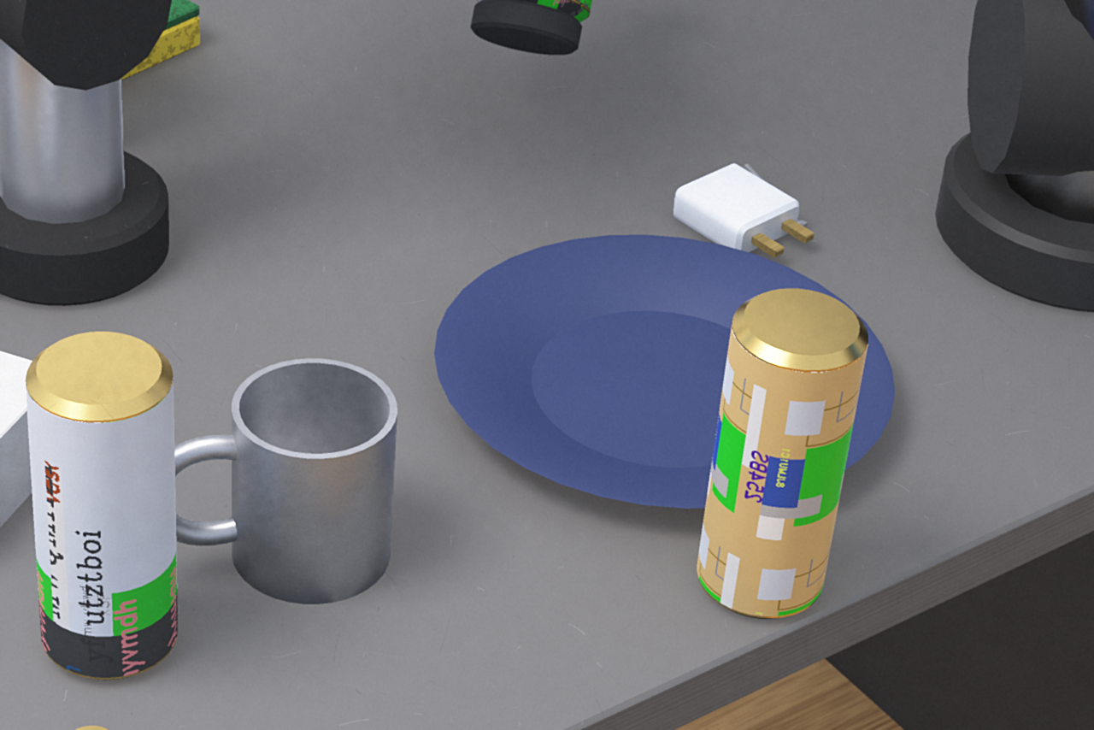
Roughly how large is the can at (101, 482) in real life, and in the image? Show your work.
True size ≈ 13.9 cm
Edge pixels: (98, 331), (107, 678)
Size in pixels = √((107 - 98)² + (678 - 331)²) = 347 px
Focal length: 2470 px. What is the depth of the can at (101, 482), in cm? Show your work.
Distance = focal length · true size / size in pixels = 2470 · 13.9 / 347 = 98.9 cm
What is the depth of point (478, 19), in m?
1.274
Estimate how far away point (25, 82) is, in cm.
110.9
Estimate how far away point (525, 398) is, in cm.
111.6
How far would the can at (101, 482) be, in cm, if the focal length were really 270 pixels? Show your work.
Distance = focal length · true size / size in pixels = 270 · 13.9 / 347 = 10.8 cm
